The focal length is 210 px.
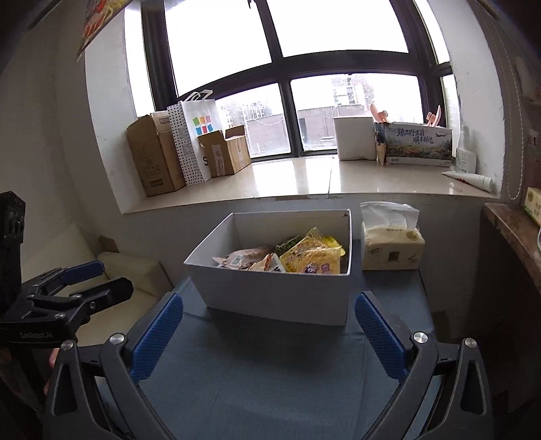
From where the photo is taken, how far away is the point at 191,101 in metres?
0.770

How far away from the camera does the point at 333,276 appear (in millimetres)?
263

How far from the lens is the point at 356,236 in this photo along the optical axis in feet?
1.697

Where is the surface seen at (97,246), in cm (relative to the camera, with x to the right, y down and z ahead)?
(-114.9, 8.0, 107.2)

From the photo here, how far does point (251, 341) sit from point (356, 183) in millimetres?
470

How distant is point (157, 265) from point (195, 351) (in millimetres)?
676

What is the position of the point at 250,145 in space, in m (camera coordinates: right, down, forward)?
(-0.091, -0.492, 1.070)

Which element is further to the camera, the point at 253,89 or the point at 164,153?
the point at 253,89

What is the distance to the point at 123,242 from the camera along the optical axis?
0.944m

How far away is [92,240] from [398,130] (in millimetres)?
1755

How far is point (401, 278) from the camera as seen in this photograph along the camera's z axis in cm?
36.5

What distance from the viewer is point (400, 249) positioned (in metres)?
0.356

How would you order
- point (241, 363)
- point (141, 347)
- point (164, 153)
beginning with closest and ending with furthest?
point (141, 347) → point (241, 363) → point (164, 153)

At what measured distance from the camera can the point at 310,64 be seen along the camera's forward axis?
719mm

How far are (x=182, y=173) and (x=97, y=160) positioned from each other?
1.477ft

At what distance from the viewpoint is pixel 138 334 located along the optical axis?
0.069m

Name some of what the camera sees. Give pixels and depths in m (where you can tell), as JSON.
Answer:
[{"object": "pinkish packet", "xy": [242, 259], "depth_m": 0.406}, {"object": "small green packet", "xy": [287, 243]}, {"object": "printed carton", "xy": [418, 144], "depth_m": 0.561}, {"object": "blue-grey table", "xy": [263, 372], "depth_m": 0.270}, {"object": "white open box", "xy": [281, 294], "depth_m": 0.313}, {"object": "tissue pack", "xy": [392, 247], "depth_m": 0.361}]

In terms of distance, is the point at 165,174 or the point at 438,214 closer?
the point at 438,214
